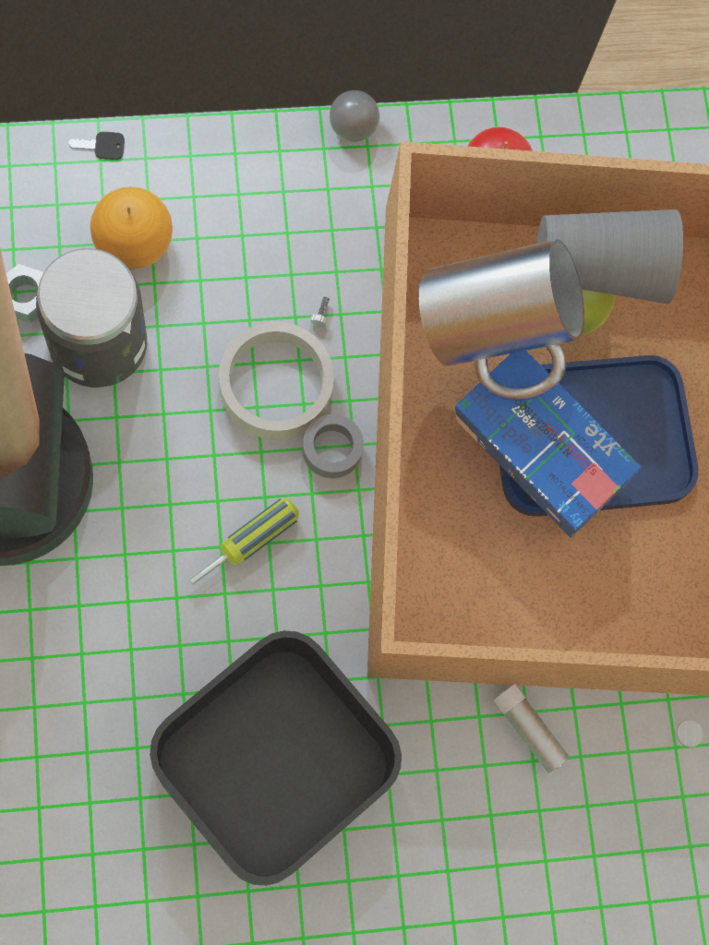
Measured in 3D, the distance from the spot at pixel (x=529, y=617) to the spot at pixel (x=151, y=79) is 1.0m.
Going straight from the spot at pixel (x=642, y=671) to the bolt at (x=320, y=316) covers 0.4m.
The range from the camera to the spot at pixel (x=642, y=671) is 1.2m.
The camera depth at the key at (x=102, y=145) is 1.3m.
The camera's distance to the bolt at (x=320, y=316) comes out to 1.3m.
